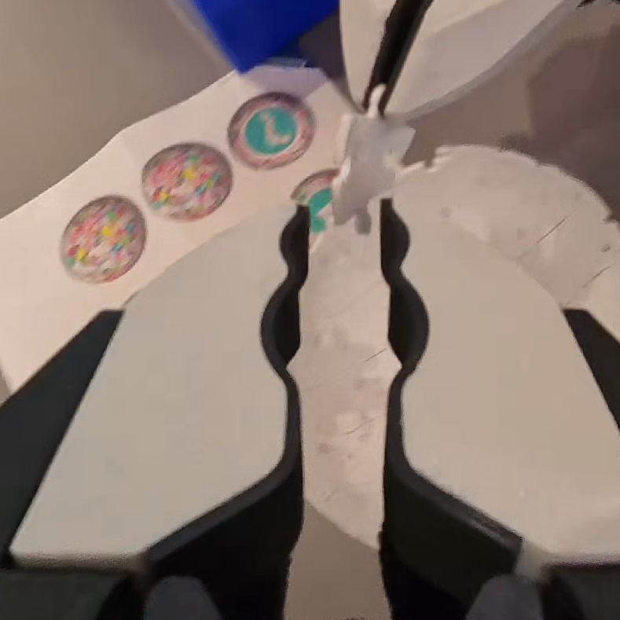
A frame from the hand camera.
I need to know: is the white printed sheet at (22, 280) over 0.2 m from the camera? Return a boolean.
True
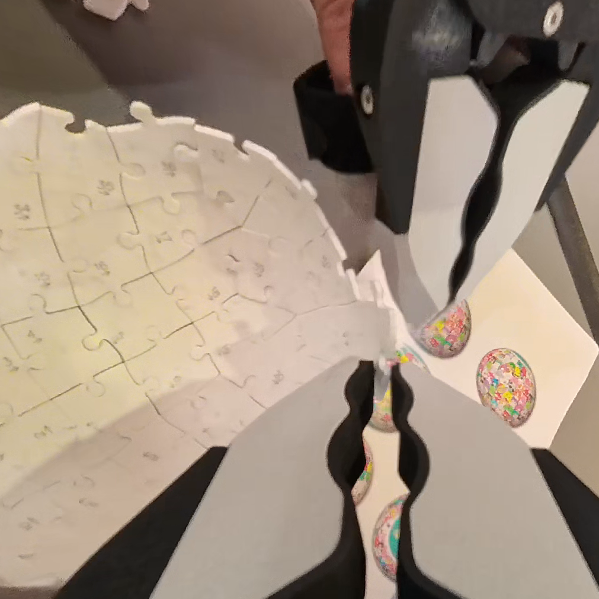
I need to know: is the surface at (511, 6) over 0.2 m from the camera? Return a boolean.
False
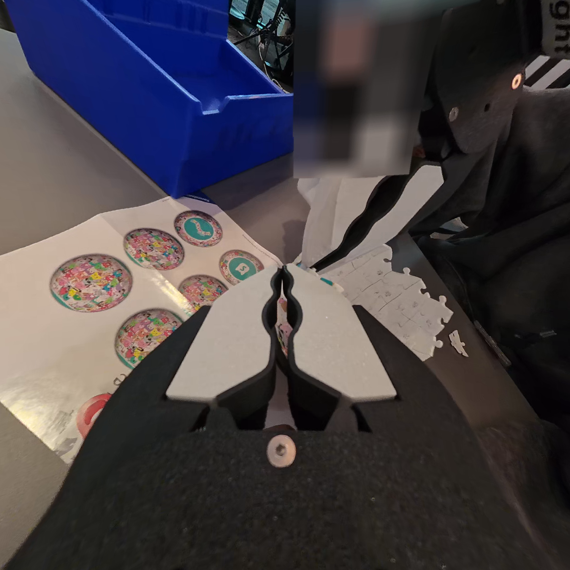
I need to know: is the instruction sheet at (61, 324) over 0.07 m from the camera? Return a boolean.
True
